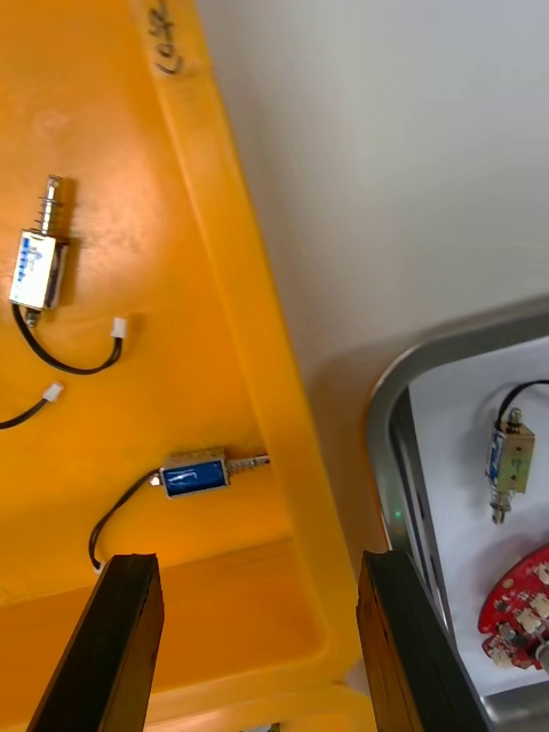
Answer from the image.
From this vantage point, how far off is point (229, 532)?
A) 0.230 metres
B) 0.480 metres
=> A
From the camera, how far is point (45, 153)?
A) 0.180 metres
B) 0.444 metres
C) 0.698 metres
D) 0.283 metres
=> A
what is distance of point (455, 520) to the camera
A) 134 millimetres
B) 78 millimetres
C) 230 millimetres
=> C
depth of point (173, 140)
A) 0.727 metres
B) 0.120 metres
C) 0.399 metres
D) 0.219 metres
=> B
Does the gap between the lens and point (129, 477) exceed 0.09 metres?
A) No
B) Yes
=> B
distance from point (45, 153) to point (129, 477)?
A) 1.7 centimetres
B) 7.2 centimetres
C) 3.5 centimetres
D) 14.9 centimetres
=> D
